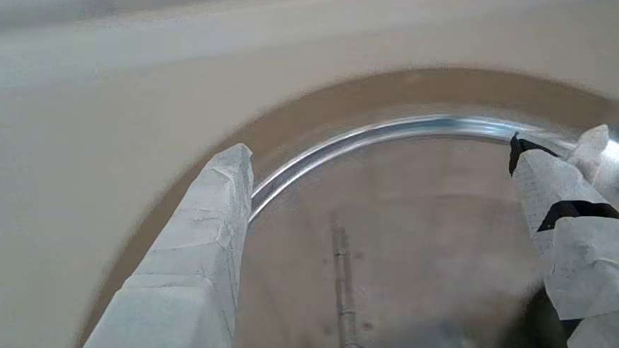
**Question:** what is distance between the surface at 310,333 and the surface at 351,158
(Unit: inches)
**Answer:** 3.6

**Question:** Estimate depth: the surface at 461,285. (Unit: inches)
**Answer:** 7.7

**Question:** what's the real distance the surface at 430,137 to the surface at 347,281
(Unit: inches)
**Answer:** 3.6

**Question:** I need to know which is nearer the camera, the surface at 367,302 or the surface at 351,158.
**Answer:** surface at 367,302

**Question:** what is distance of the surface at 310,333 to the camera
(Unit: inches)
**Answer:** 7.5

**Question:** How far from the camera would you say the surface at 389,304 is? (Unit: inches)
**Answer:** 7.6

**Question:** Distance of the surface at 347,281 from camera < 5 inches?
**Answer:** No.

